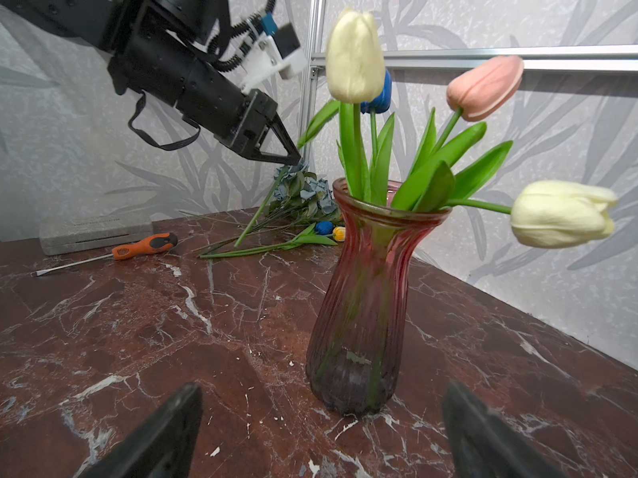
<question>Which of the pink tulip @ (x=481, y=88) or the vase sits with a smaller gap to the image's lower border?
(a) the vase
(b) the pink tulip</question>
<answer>a</answer>
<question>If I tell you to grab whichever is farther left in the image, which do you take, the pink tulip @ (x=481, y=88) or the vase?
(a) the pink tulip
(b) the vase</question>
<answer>b</answer>
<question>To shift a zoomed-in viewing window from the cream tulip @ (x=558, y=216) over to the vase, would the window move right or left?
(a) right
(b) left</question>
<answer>b</answer>
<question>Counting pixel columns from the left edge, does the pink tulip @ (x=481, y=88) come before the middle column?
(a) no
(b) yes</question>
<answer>a</answer>
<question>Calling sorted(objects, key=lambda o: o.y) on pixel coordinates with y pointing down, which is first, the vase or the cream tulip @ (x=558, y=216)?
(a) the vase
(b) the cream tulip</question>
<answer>b</answer>
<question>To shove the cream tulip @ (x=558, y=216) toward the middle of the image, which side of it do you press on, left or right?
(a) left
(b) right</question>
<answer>b</answer>
